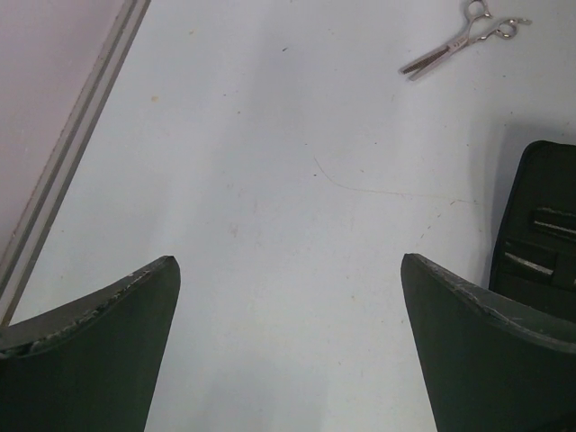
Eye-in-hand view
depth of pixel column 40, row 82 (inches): 15.9
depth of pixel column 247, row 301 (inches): 13.2
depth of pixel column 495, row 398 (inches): 3.2
